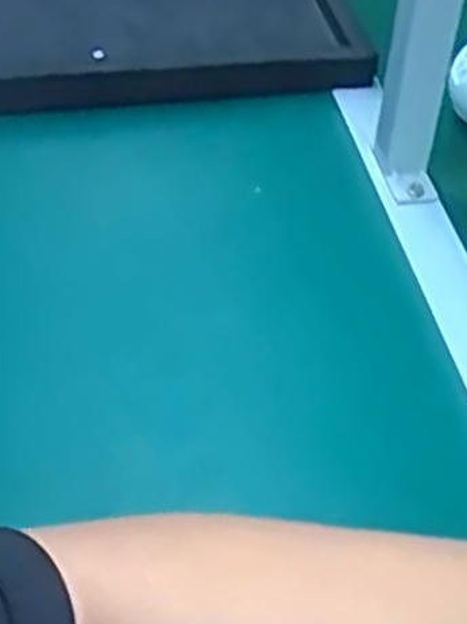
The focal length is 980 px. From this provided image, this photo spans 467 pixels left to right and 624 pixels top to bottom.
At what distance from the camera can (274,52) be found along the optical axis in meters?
0.787

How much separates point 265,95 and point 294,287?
0.153 meters

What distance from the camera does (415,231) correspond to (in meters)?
0.644

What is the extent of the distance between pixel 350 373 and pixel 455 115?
215 millimetres

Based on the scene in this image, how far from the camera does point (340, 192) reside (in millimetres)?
662

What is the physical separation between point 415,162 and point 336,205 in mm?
60

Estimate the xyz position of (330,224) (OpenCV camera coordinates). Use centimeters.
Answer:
(6.6, -5.7, 66.7)

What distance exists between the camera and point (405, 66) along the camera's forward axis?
0.620 metres

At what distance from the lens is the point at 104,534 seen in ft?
1.231

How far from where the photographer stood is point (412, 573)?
1.215 ft

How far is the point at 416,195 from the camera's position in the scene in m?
0.661

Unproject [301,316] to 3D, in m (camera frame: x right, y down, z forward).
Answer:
(0.050, 0.004, 0.705)

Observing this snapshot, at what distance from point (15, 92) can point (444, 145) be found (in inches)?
12.64

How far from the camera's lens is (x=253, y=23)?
79.7 centimetres

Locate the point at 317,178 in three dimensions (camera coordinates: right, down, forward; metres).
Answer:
(0.058, -0.088, 0.671)

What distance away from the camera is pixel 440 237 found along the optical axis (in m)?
0.636
